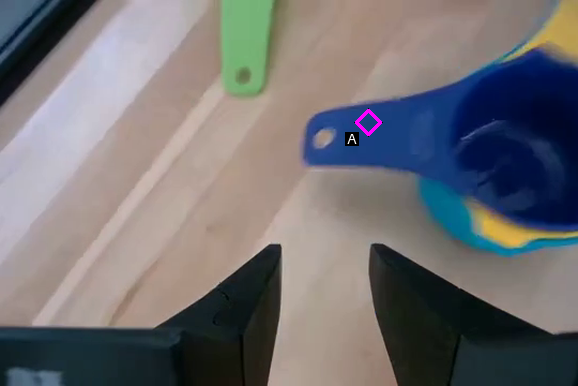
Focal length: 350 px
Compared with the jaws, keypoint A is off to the right.
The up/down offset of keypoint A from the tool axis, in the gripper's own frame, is 3 cm up.
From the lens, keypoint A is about 16 cm away.
